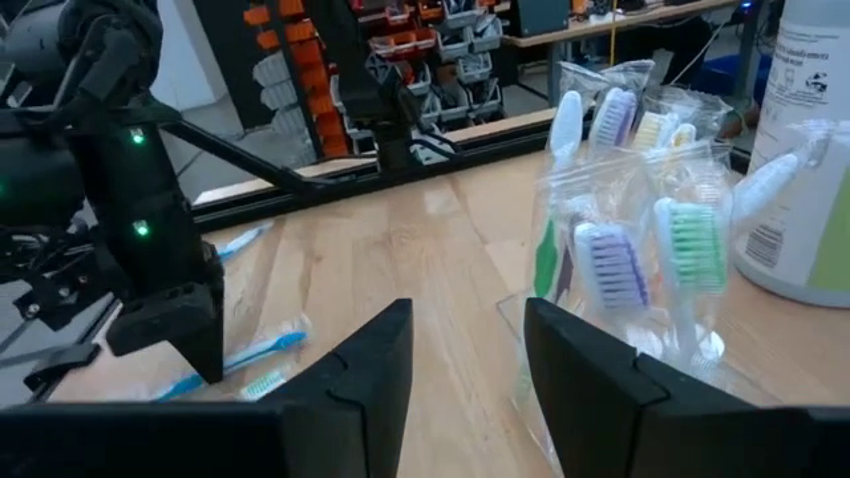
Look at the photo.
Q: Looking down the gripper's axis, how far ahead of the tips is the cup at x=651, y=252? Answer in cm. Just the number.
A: 2.4
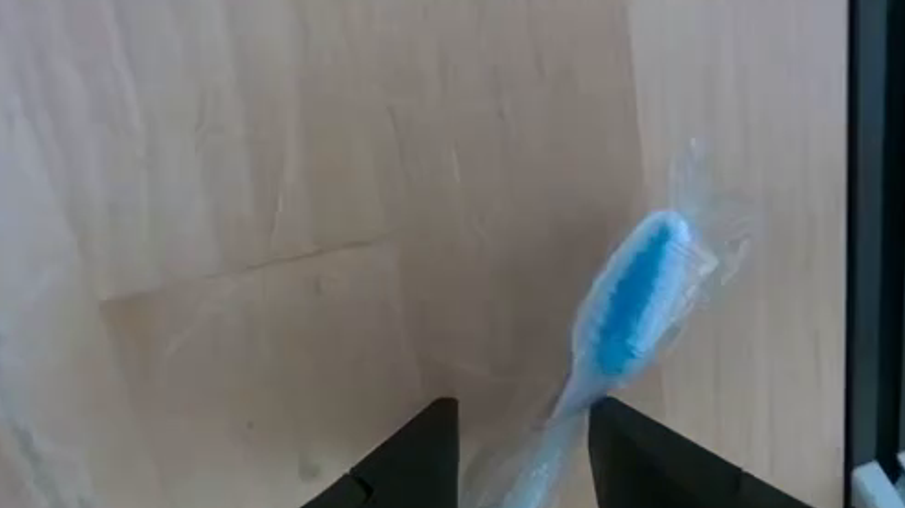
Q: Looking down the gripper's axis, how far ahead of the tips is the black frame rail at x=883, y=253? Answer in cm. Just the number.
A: 2.8
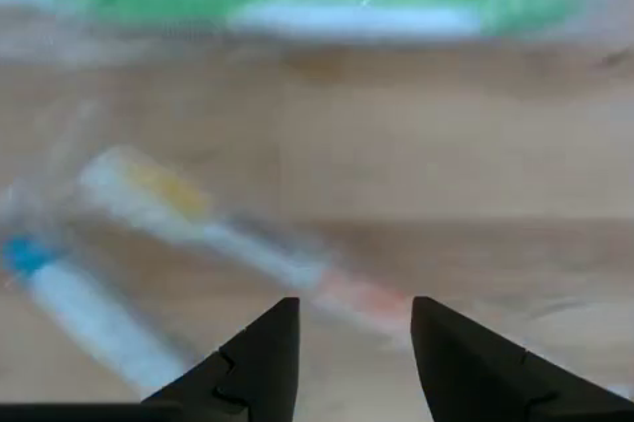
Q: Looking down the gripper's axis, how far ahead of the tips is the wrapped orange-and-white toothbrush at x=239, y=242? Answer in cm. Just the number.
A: 2.3
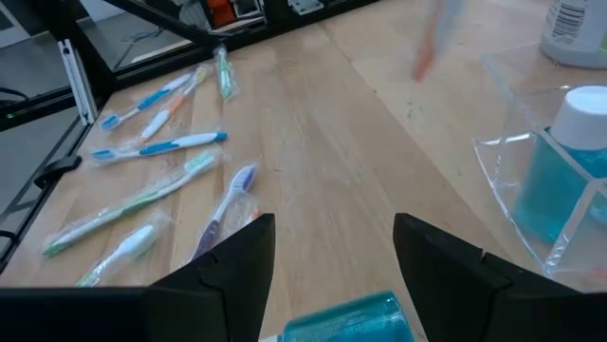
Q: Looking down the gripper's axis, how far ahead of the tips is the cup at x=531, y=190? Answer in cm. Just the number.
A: 6.8
